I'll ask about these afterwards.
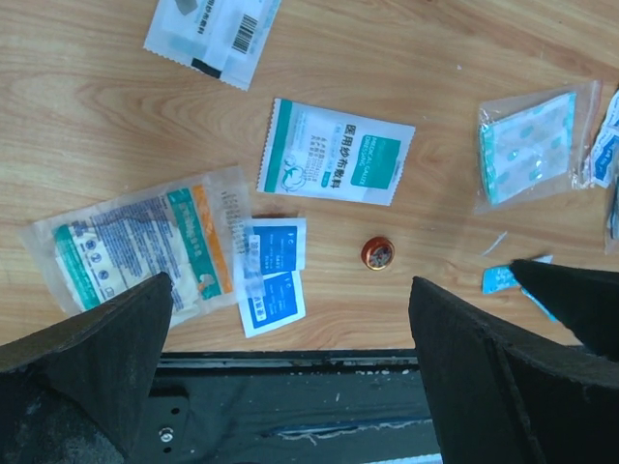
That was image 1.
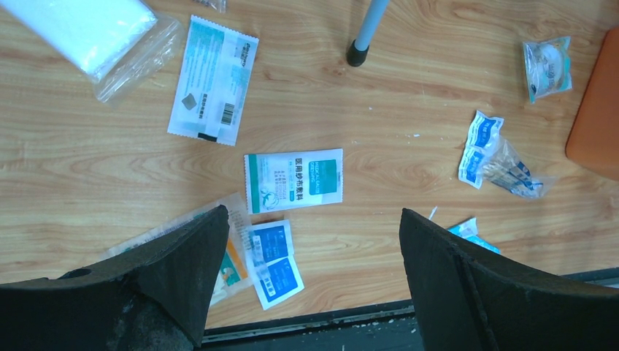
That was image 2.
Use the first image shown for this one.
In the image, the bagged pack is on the left.
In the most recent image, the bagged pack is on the right.
